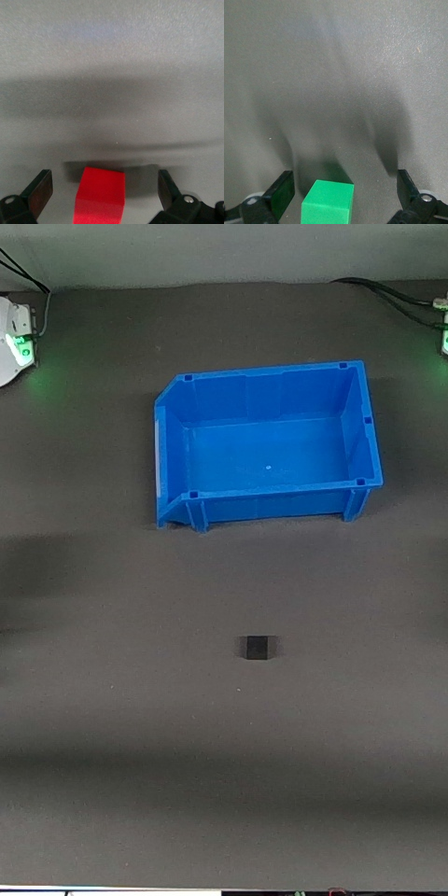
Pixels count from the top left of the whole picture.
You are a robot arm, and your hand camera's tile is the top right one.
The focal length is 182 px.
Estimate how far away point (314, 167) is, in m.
0.156
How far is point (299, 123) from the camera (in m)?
0.151
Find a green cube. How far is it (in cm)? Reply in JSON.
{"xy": [328, 203], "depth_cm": 12.9}
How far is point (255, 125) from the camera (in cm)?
15.4
